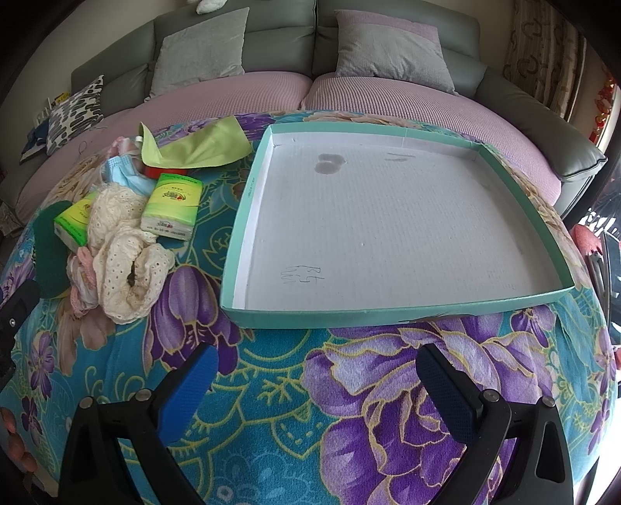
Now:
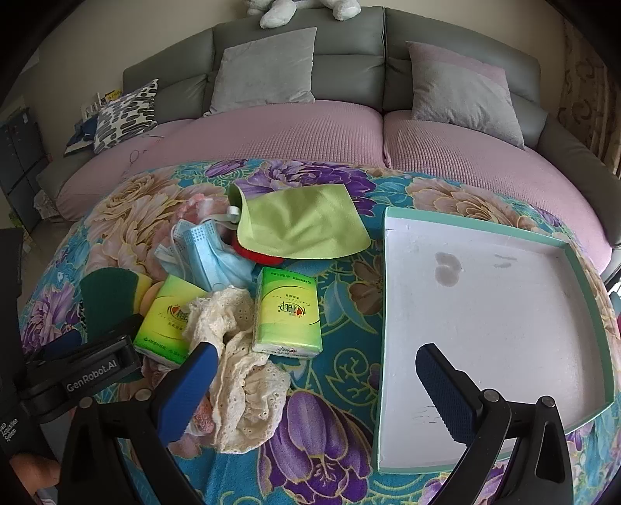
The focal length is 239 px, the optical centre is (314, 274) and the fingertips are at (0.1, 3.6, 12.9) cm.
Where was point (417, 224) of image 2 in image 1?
[301, 136]
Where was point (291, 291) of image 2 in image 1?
[177, 185]
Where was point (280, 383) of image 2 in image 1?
[162, 255]
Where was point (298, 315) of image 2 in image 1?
[178, 200]
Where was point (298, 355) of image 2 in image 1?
[178, 233]
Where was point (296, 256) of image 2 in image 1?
[187, 166]
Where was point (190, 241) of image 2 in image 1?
[108, 169]
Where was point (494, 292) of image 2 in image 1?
[382, 176]
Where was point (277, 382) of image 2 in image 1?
[159, 254]
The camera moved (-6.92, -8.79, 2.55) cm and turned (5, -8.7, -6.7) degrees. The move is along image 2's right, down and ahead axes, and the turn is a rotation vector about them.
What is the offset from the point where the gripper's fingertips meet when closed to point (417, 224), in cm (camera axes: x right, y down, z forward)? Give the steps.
In image 1: (301, 136)
Lens distortion: too large to triangulate
Estimated depth ≈ 23.8 cm
Right of the camera ≈ 11.0 cm
Down from the camera ≈ -5.4 cm
From the fingertips = (right, down, depth) − fingertips = (11.0, -5.4, 23.8) − (0.1, 3.6, 12.9) = (10.9, -9.0, 10.9) cm
Between the fingers? no
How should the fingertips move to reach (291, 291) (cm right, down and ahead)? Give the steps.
In image 1: (177, 185)
Lens distortion: too large to triangulate
Estimated depth ≈ 17.7 cm
Right of the camera = (x − centre x) × depth / focal length = (291 − 314) × 17.7 / 239 = -1.7 cm
Down from the camera = (y − centre y) × depth / focal length = (291 − 274) × 17.7 / 239 = 1.3 cm
From the fingertips = (right, down, depth) − fingertips = (-1.7, 1.3, 17.7) − (0.1, 3.6, 12.9) = (-1.8, -2.3, 4.8) cm
Between the fingers? no
